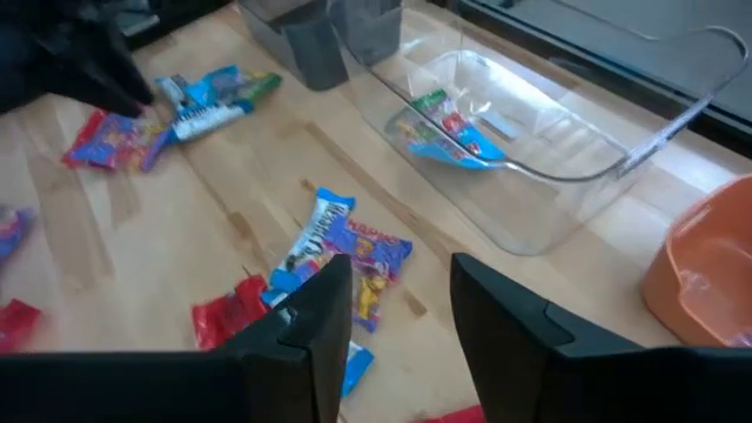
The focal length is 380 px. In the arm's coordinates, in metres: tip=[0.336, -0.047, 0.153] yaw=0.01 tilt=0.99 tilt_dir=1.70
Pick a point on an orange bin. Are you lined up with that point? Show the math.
Orange bin: pixel (698, 277)
Going straight down, the gripper lands at: (437, 386)
Error right in the image ≈ 0.175 m
Error up in the image ≈ 0.058 m
Image right, in the arm's axes = (cos(yaw), sin(yaw)) = (cos(0.01), sin(0.01)) = (1.000, 0.010)
Image up, in the arm's axes = (-sin(yaw), cos(yaw)) = (-0.010, 1.000)
Move = error right · image right + error up · image up = 0.175 · (1.000, 0.010) + 0.058 · (-0.010, 1.000) = (0.174, 0.060) m
Target = tip + move = (0.336, -0.047) + (0.174, 0.060) = (0.510, 0.013) m
Distance to move = √(0.174² + 0.060²) = 0.184 m
Lined up (within 0.02 m)? 0.184 ≥ 0.02, so no
